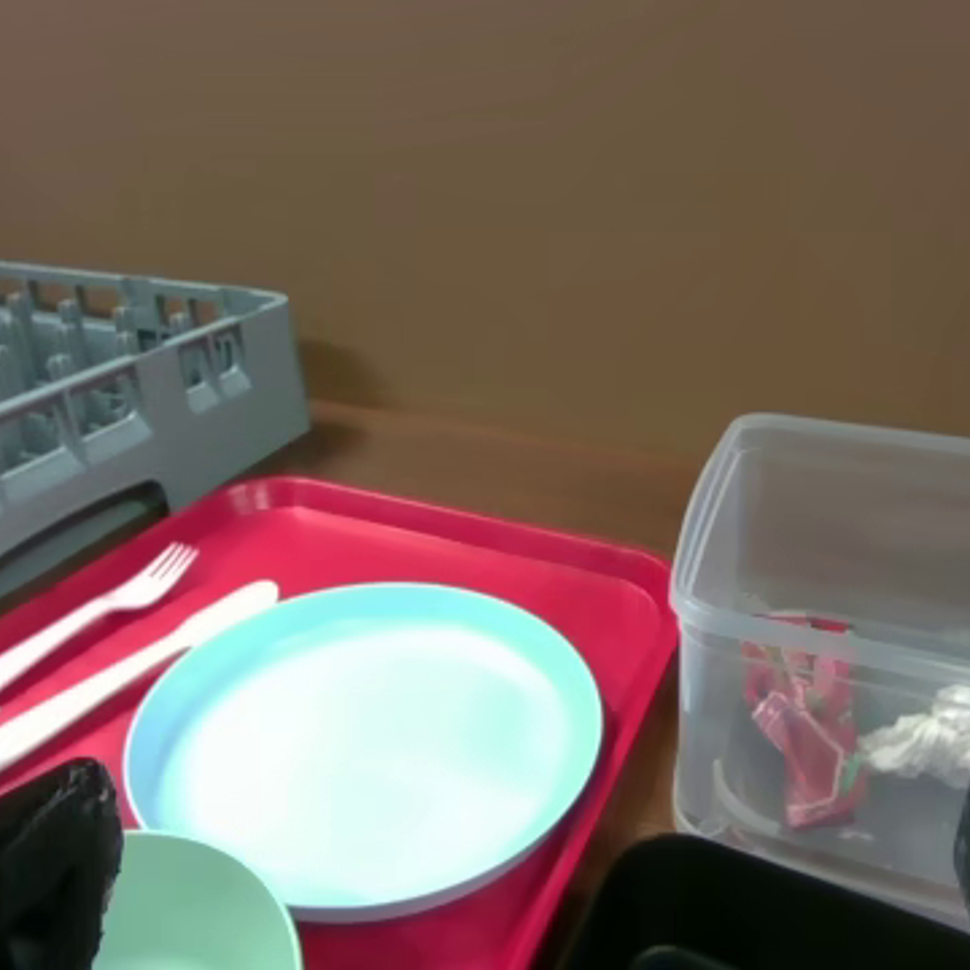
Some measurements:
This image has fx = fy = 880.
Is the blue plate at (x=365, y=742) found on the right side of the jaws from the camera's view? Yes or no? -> No.
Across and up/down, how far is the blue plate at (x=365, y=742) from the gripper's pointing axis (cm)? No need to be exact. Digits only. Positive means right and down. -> -7, 17
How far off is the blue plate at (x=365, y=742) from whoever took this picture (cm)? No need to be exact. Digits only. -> 36
